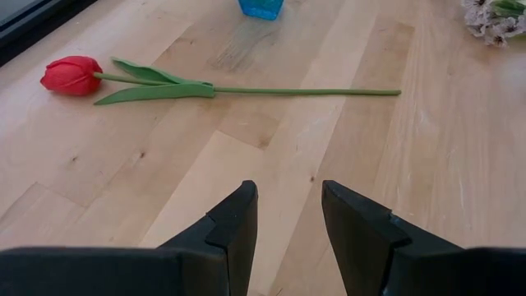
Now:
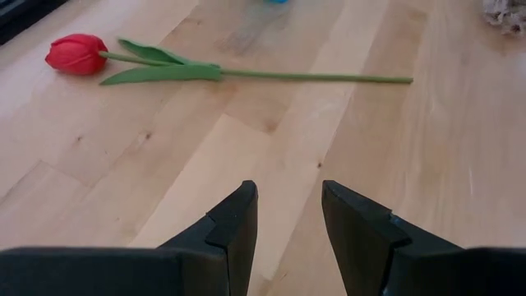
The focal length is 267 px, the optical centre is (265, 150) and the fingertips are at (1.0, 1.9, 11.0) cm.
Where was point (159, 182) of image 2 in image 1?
[154, 200]
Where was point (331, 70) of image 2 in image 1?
[322, 84]
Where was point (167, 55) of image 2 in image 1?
[161, 75]
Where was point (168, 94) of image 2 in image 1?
[162, 112]
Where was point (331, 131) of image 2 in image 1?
[323, 145]
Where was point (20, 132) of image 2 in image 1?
[16, 154]
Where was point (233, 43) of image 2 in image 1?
[225, 61]
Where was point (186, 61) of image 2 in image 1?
[180, 80]
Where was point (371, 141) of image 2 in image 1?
[363, 153]
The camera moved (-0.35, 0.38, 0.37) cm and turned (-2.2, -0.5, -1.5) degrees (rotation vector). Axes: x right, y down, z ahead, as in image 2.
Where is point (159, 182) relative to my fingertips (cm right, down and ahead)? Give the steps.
Match in image 1: (154, 200)
Lens distortion: small
Corrected for the turn = (154, 200) rotated by (2.2, 0.5, 1.5) degrees = (156, 186)
Parallax in y = 186 - 182 = 4 px, too small to triangulate
Depth ≈ 19.4 cm
Right of the camera = (x - centre x) · depth / focal length = (159 - 265) · 19.4 / 267 = -7.7 cm
Down from the camera = (y - centre y) · depth / focal length = (182 - 150) · 19.4 / 267 = 2.3 cm
Offset = (right, down, depth) - fingertips = (-7.7, 2.3, 19.4) - (1.0, 1.9, 11.0) = (-8.7, 0.4, 8.4) cm
Between the fingers? no
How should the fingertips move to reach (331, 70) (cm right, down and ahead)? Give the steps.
Match in image 1: (322, 84)
Lens distortion: small
Corrected for the turn = (322, 84) rotated by (2.2, 0.5, 1.5) degrees = (327, 74)
Parallax in x = 327 - 331 = -4 px, too small to triangulate
Depth ≈ 26.2 cm
Right of the camera = (x - centre x) · depth / focal length = (331 - 265) · 26.2 / 267 = 6.5 cm
Down from the camera = (y - centre y) · depth / focal length = (70 - 150) · 26.2 / 267 = -7.9 cm
Offset = (right, down, depth) - fingertips = (6.5, -7.9, 26.2) - (1.0, 1.9, 11.0) = (5.5, -9.8, 15.2) cm
Between the fingers? no
